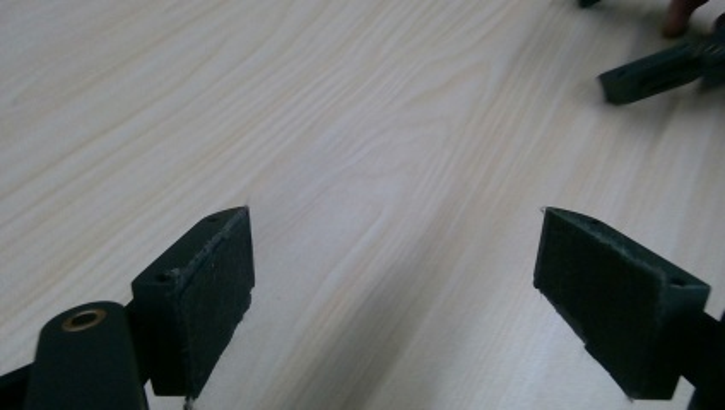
> Tell me whether pixel (430, 275) is closer to the camera than pixel (660, 38). (yes/no)
Yes.
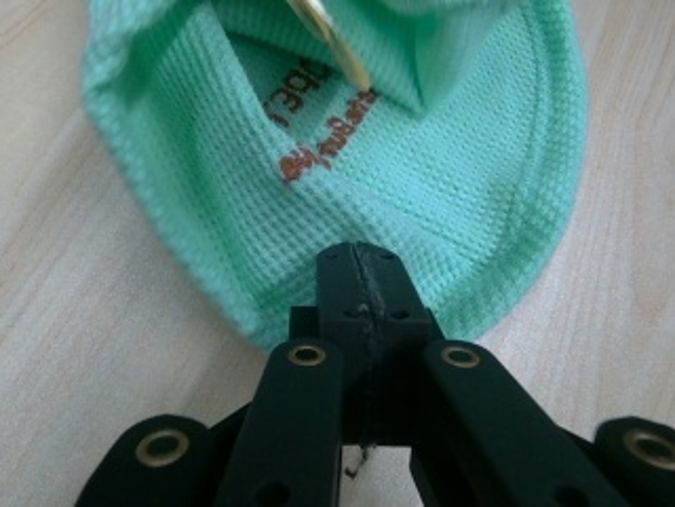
> Tell me whether pixel (484, 49) is closer to the camera than pixel (391, 218). (yes/no)
No.
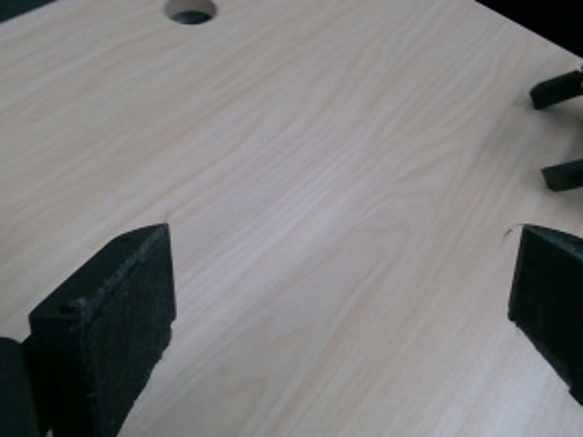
> Tell me whether pixel (248, 155) is closer to the camera than pixel (484, 82). (yes/no)
Yes.
